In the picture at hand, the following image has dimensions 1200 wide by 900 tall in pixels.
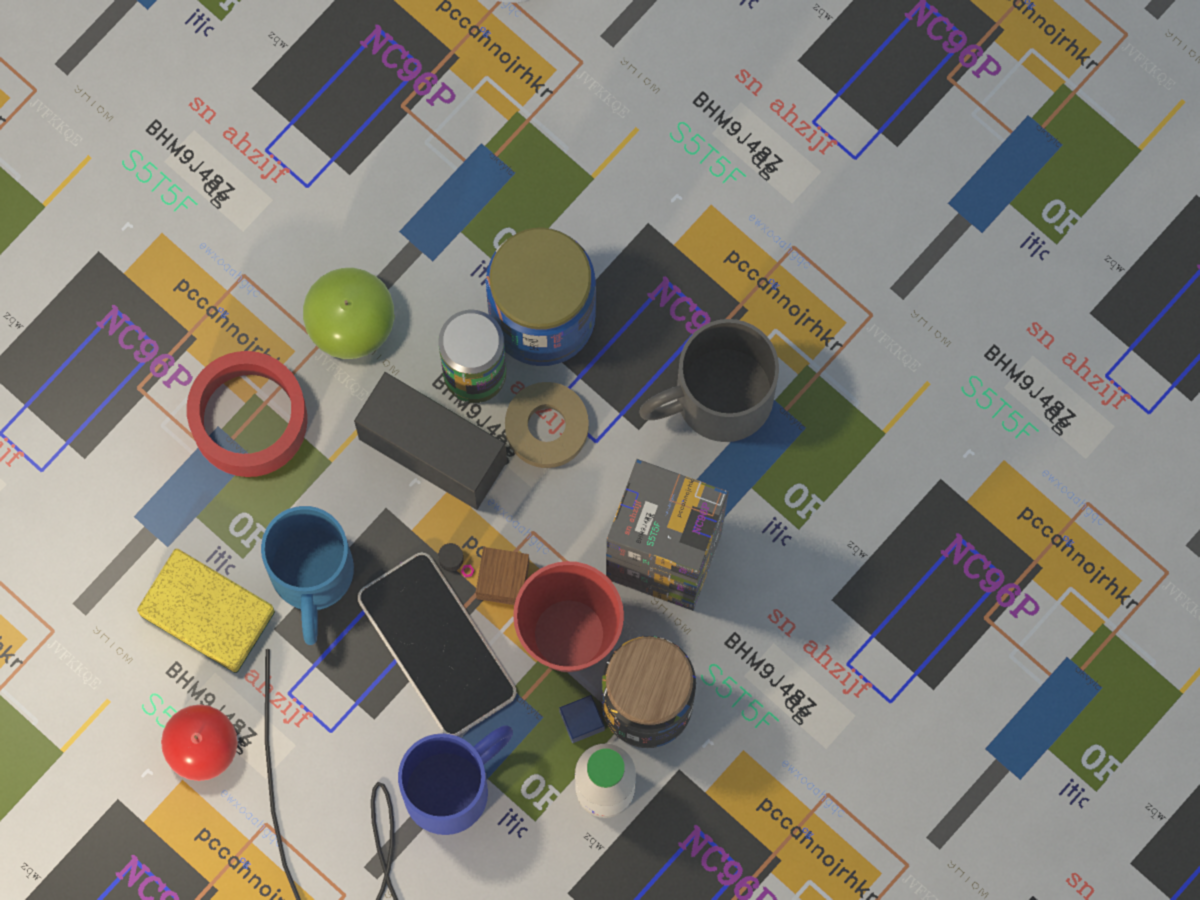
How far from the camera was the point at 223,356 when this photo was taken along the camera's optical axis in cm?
396.9

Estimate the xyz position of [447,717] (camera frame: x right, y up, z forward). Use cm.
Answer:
(-12.6, -22.1, 395.5)

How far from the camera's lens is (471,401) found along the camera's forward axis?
4.000 metres

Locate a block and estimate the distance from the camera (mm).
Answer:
(581, 718), 3935 mm

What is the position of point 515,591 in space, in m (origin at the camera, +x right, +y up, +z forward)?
(-0.069, -0.116, 3.944)

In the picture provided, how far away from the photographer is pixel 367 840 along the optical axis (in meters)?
3.944

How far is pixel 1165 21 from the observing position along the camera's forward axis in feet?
13.364

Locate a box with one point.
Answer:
(665, 534)

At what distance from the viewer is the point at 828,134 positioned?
405.5 centimetres

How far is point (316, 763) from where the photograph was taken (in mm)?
3956

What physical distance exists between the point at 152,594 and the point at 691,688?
1.533ft

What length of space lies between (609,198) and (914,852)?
607 millimetres

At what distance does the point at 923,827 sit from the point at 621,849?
0.249 m

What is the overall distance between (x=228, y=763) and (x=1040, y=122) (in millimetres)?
872

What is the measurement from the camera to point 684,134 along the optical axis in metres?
4.054

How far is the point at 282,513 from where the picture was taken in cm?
389.0
